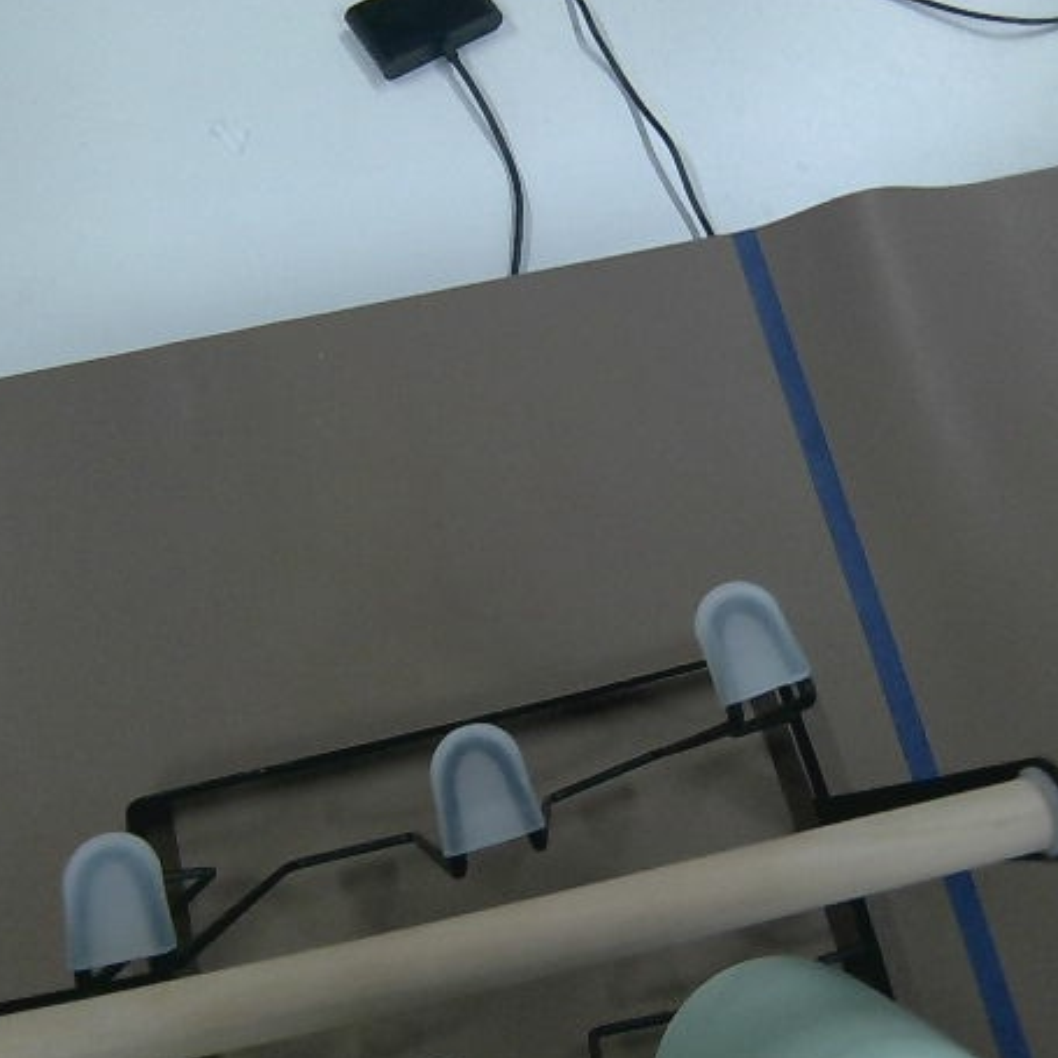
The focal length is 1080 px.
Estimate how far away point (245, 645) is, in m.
0.389
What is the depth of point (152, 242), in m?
0.546
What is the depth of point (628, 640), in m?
0.392
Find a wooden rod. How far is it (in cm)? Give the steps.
Pixel: (282, 998)
Edges: (451, 920), (468, 993)
Apparent size = √((468 - 451)² + (993 - 920)²) = 75 px
Actual size ≈ 1.3 cm
Distance = focal length × actual size / apparent size = 1080 × 1.3 / 75 = 18.7 cm
